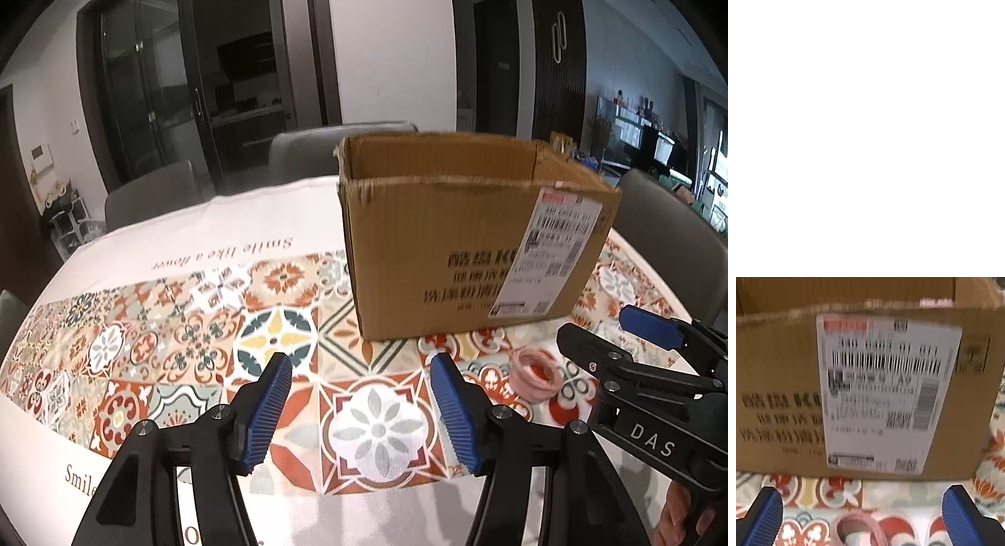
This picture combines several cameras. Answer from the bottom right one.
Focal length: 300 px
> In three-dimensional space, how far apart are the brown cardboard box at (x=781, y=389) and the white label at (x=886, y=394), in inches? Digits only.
2.5
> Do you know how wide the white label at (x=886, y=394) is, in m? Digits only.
0.073
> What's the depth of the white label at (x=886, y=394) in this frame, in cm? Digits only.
17.1
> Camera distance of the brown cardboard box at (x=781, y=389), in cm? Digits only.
17.6
